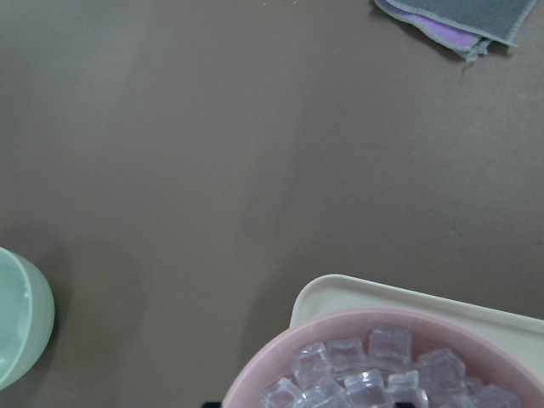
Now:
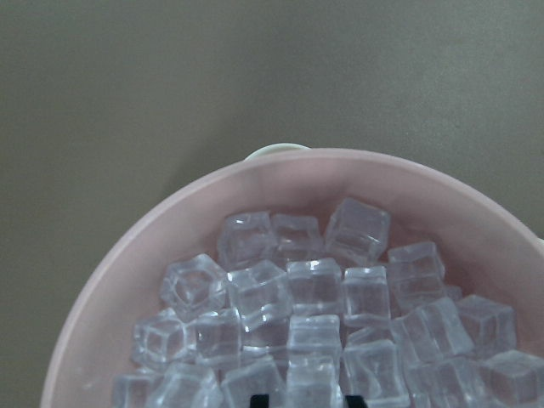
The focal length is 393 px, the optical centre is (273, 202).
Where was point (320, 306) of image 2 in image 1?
[373, 407]
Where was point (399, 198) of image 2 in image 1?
[414, 322]
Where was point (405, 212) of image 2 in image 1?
[421, 331]
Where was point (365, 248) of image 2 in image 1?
[398, 361]
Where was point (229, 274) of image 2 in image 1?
[304, 394]
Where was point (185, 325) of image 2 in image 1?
out of view
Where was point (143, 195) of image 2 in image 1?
[231, 327]
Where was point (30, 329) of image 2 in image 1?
out of view
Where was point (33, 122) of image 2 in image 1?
[146, 284]
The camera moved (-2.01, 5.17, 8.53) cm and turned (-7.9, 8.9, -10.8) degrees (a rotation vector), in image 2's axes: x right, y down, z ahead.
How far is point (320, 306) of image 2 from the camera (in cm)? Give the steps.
Same point in image 1: (373, 407)
Lens distortion: small
Corrected for the turn = (373, 407) rotated by (7.9, -8.9, 10.8) degrees = (274, 348)
Shift in x = 274 - 320 = -46 px
Pixels from centre = 274 - 273 = 1 px
Depth = (focal length * move right - pixels from centre * move ahead) / shift = (393 * (-2.01) - 1 * 8.53) / (-46) = (-789.93 - 8.53) / (-46) = -798.46 / (-46) = 17.4 cm
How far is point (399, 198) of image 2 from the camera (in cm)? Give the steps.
Same point in image 1: (414, 322)
Lens distortion: small
Corrected for the turn = (414, 322) rotated by (7.9, -8.9, 10.8) degrees = (327, 279)
Shift in y = 279 - 198 = 81 px
Pixels from centre = 279 - 202 = 77 px
Depth = (focal length * move down - pixels from centre * move ahead) / shift = (393 * 5.17 - 77 * 8.53) / 81 = (2031.81 - 656.81) / 81 = 1375 / 81 = 17.0 cm
